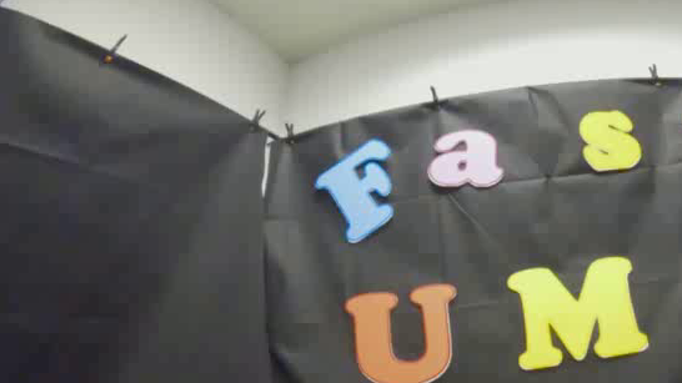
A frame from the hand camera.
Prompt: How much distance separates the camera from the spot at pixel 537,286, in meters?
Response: 0.950

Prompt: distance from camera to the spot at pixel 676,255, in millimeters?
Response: 826

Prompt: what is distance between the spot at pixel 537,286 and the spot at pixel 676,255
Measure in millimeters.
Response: 422

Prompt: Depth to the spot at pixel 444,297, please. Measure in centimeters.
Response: 103.9

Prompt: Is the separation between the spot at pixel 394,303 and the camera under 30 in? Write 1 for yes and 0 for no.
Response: 0

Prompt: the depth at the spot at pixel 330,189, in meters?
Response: 1.430

